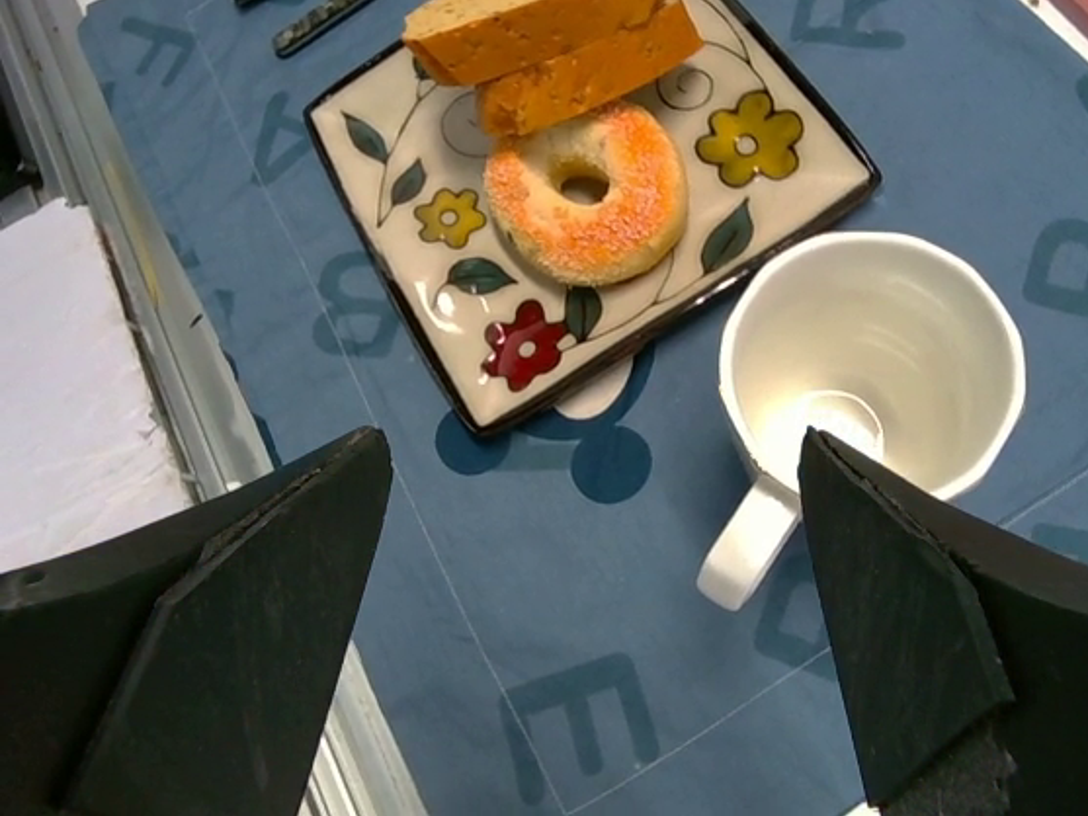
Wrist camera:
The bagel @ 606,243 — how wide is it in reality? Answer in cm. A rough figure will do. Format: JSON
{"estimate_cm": 8}
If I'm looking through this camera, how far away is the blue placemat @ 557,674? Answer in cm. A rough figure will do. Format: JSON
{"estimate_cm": 31}
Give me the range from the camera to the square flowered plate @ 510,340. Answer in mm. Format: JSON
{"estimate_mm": 342}
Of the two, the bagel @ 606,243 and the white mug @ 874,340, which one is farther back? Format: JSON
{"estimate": "bagel"}
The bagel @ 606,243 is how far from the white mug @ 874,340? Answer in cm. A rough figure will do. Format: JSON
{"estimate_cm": 12}
